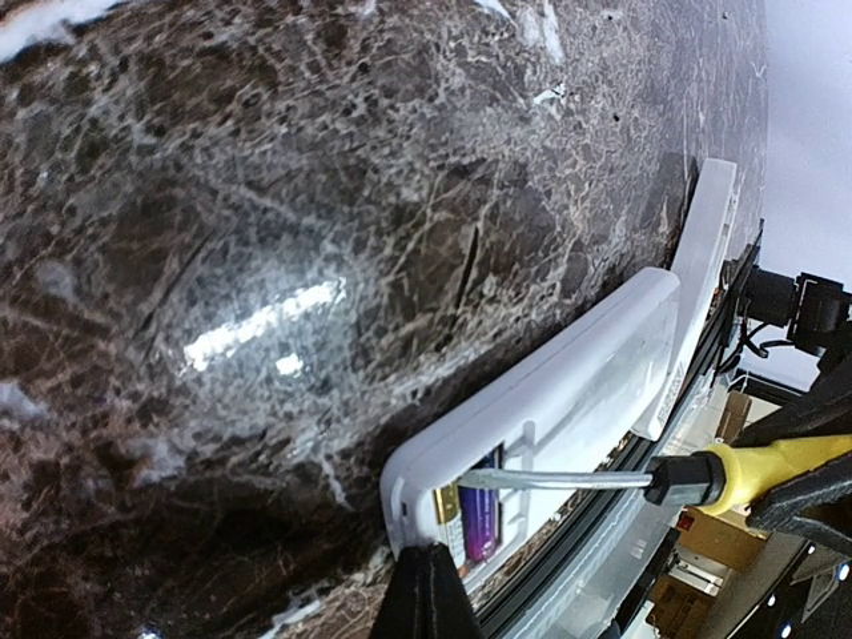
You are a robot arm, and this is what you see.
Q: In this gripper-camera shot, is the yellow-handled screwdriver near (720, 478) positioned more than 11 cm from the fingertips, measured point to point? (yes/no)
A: no
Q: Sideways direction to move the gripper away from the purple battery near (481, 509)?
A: left
